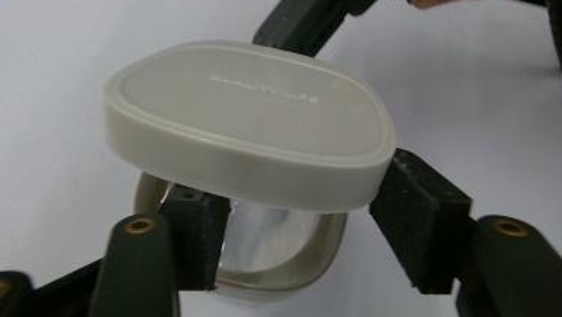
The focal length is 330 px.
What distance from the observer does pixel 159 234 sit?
0.068 m

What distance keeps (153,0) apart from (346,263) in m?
0.270

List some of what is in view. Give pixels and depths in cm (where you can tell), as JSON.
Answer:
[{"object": "small clear plastic container", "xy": [266, 245]}, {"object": "pale rounded-square plastic lid", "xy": [247, 123], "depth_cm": 8.1}]

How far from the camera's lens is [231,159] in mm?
72

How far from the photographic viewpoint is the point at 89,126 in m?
0.231

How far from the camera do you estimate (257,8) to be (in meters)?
0.297

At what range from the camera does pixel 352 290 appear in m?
0.202

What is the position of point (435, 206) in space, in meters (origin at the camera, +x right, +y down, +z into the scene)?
(0.035, 0.011, 0.075)

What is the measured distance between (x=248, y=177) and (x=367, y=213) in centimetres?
16.7

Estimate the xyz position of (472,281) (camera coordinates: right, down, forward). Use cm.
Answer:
(4.2, 2.7, 7.3)

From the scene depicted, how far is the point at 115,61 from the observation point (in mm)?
257

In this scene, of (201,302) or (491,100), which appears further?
(491,100)

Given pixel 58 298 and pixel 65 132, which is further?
pixel 65 132

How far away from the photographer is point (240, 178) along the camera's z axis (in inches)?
2.92

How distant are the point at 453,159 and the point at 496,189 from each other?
3.6 centimetres

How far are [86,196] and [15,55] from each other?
14.1 cm

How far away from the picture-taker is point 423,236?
79 millimetres

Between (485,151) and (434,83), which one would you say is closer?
(485,151)
